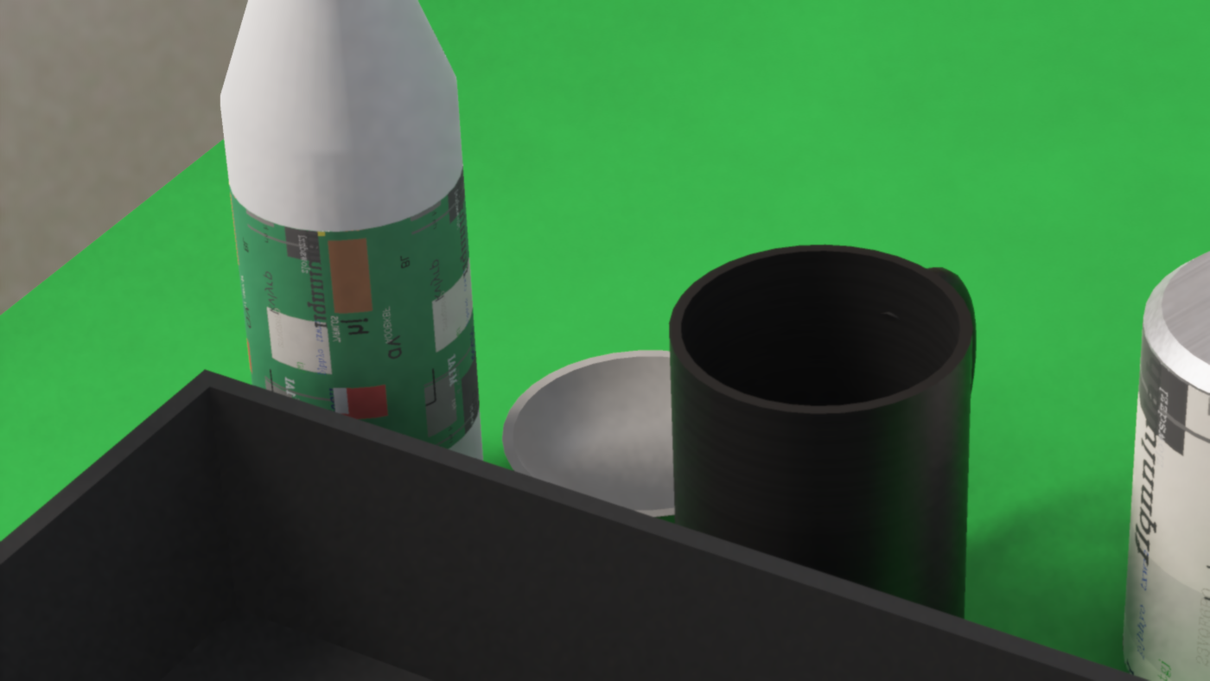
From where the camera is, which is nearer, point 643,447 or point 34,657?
point 34,657

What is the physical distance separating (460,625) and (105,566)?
9.0cm

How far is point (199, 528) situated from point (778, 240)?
248mm

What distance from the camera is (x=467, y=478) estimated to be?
83.4 centimetres

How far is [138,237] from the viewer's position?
3.508 feet

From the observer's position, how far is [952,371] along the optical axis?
2.671ft

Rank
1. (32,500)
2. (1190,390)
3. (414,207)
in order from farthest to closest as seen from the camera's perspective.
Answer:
(32,500)
(414,207)
(1190,390)

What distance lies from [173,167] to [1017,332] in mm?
562

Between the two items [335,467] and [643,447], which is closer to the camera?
[335,467]

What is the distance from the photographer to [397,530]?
2.812ft

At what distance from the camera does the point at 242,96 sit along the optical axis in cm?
84.6

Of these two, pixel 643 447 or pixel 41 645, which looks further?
pixel 643 447

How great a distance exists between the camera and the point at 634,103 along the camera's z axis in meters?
1.127

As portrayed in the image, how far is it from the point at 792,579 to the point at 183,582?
0.176 meters

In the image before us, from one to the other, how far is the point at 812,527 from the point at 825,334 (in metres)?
0.071

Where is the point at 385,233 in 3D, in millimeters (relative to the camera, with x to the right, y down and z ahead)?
(-55, -27, 854)

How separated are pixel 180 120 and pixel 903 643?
746 mm

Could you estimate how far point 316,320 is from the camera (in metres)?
0.867

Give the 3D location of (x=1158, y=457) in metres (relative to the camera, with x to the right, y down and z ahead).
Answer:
(0.133, 0.028, 0.821)

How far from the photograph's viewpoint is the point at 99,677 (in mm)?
858

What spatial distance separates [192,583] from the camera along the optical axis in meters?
0.885

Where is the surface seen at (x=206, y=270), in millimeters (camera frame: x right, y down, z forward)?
(-123, -22, 1052)

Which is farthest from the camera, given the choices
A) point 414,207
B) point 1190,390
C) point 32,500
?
point 32,500
